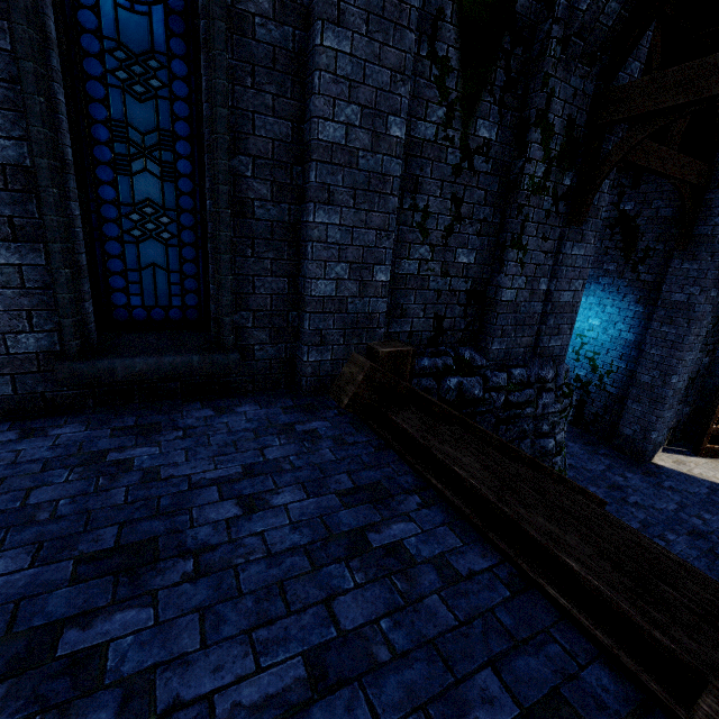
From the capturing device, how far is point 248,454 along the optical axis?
117 inches

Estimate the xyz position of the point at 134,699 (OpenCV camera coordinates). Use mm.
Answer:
(-854, 1289, 1363)

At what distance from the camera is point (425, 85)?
4.04 m

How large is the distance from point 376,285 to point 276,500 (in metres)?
2.63

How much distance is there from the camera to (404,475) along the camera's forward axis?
2.87 meters

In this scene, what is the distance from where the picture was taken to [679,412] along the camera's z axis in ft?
33.1

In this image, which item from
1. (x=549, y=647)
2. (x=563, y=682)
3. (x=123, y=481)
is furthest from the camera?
(x=123, y=481)

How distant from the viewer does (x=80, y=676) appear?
1.42 meters

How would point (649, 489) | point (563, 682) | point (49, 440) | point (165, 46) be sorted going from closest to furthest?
point (563, 682)
point (49, 440)
point (165, 46)
point (649, 489)

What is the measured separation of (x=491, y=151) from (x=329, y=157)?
2442 mm

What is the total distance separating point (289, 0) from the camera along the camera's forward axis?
3242 millimetres

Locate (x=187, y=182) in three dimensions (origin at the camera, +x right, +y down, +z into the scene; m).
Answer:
(-1.76, -1.81, 3.68)

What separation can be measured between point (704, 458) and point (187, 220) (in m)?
13.5

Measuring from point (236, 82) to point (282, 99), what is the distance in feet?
1.39

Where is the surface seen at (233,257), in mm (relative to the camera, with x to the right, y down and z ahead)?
(-1292, -1039, 3674)

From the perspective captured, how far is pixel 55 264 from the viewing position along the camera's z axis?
285 cm

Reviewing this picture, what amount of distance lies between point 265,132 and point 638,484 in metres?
10.3

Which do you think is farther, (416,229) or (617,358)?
(617,358)

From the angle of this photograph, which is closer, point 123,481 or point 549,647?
point 549,647

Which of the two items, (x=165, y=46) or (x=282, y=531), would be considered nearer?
(x=282, y=531)

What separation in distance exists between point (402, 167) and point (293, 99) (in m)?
1.38

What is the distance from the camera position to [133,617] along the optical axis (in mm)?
1650

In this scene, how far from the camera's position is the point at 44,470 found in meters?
2.57
